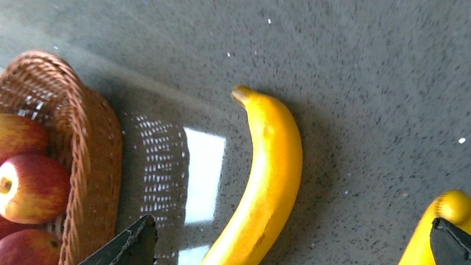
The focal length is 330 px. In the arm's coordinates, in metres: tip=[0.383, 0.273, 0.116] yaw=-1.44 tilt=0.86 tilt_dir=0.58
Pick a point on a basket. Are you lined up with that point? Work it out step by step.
Basket: pixel (42, 89)
Going straight down, the gripper lands at: (378, 228)
Offset right in the picture ~ -0.378 m
Offset up in the picture ~ 0.162 m
Picture right, in the arm's axes = (cos(yaw), sin(yaw)) = (cos(-1.44), sin(-1.44)) = (0.130, -0.991)
Picture up, in the arm's axes = (-sin(yaw), cos(yaw)) = (0.991, 0.130)
Move = offset right * picture right + offset up * picture up = -0.378 * (0.130, -0.991) + 0.162 * (0.991, 0.130) = (0.111, 0.396) m
Target = tip + move = (0.383, 0.273) + (0.111, 0.396) = (0.494, 0.669) m
Length of the move = sqrt(0.111**2 + 0.396**2) = 0.411 m
Lined up (within 0.02 m)? 0.411 >= 0.02, so no
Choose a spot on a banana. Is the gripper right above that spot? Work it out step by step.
Banana: pixel (250, 233)
Going straight down, the gripper lands at: (378, 228)
Offset right in the picture ~ -0.088 m
Offset up in the picture ~ -0.005 m
Picture right, in the arm's axes = (cos(yaw), sin(yaw)) = (cos(-1.44), sin(-1.44)) = (0.130, -0.991)
Picture up, in the arm's axes = (-sin(yaw), cos(yaw)) = (0.991, 0.130)
Move = offset right * picture right + offset up * picture up = -0.088 * (0.130, -0.991) + (-0.005) * (0.991, 0.130) = (-0.016, 0.087) m
Target = tip + move = (0.383, 0.273) + (-0.016, 0.087) = (0.367, 0.360) m
Length of the move = sqrt((-0.016)**2 + 0.087**2) = 0.088 m
Lined up (within 0.02 m)? 0.088 >= 0.02, so no
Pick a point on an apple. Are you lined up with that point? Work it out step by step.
Apple: pixel (34, 181)
Going straight down, the gripper lands at: (378, 228)
Offset right in the picture ~ -0.317 m
Offset up in the picture ~ 0.042 m
Picture right, in the arm's axes = (cos(yaw), sin(yaw)) = (cos(-1.44), sin(-1.44)) = (0.130, -0.991)
Picture up, in the arm's axes = (-sin(yaw), cos(yaw)) = (0.991, 0.130)
Move = offset right * picture right + offset up * picture up = -0.317 * (0.130, -0.991) + 0.042 * (0.991, 0.130) = (0.000, 0.320) m
Target = tip + move = (0.383, 0.273) + (0.000, 0.320) = (0.383, 0.593) m
Length of the move = sqrt(0.000**2 + 0.320**2) = 0.320 m
Lined up (within 0.02 m)? 0.320 >= 0.02, so no
